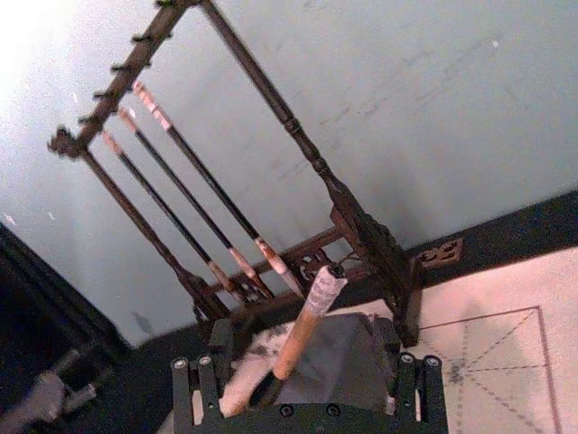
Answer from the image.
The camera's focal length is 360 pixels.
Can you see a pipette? no
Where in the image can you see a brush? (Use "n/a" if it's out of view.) (293, 344)
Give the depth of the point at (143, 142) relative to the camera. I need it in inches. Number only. 14.1
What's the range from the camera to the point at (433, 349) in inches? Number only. 10.9
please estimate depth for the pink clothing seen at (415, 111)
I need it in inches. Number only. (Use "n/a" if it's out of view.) n/a
